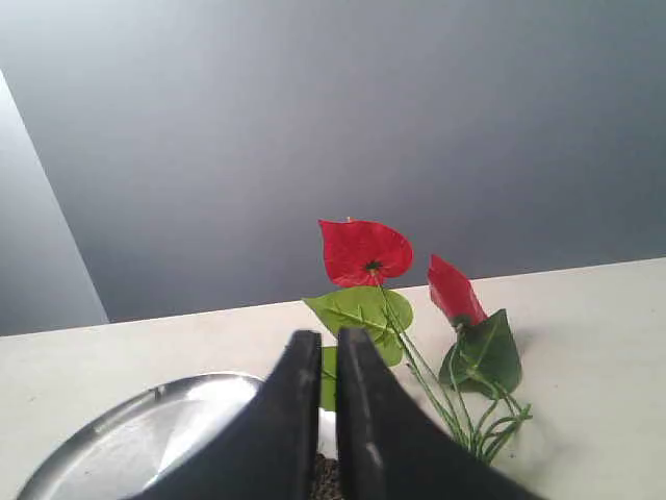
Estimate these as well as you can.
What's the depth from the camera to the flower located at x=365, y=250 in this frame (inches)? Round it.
Roughly 21 in.
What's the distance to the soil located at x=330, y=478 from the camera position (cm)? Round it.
Roughly 33 cm.
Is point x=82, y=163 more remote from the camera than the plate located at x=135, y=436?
Yep.
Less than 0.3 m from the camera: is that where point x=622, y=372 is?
Nope.
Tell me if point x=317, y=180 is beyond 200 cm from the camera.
Nope.
